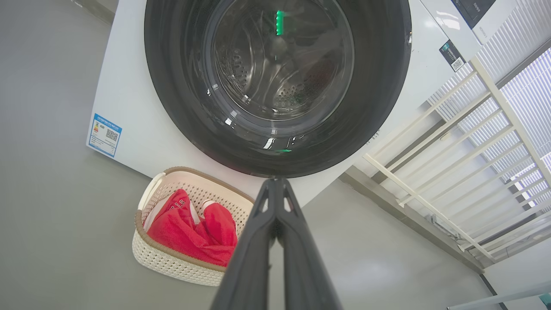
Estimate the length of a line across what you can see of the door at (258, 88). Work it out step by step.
True size ≈ 46.6 cm
Endpoints: (155, 88), (400, 88)
Apparent size = 400 - 155 = 245 px
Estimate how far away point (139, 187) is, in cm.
54.6
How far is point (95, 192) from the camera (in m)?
0.466
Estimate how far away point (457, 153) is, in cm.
148.7
